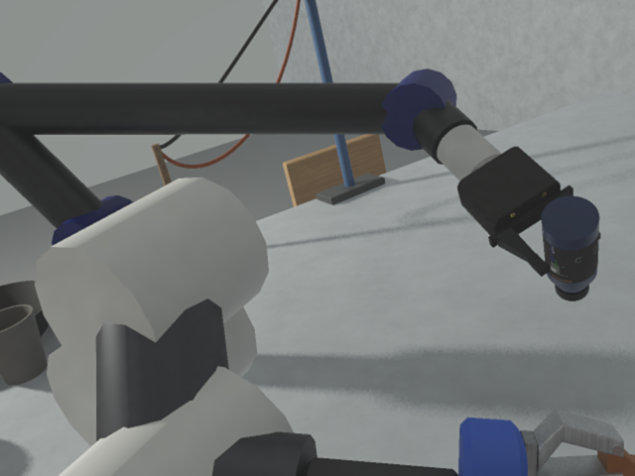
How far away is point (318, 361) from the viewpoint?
0.69 m

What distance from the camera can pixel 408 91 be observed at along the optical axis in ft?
2.14

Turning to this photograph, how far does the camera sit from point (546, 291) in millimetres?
723

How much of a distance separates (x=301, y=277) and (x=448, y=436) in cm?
40.9

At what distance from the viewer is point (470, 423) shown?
29.6 cm

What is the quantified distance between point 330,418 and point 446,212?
0.50 m

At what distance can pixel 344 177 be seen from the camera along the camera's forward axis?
1192 millimetres

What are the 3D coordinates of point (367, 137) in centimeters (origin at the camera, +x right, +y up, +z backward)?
(18.2, 36.6, -226.2)

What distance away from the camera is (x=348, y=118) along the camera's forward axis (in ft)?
2.20

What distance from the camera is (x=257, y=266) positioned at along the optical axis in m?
0.40

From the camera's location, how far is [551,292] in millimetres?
718

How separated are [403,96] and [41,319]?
614 millimetres

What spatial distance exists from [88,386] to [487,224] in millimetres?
370

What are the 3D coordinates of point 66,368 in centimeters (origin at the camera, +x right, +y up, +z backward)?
(-15.9, -8.3, -39.5)

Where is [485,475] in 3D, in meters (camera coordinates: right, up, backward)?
(0.073, -0.103, -0.270)

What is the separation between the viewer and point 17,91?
664 mm

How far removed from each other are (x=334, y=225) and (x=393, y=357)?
428 millimetres

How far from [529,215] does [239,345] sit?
0.29m
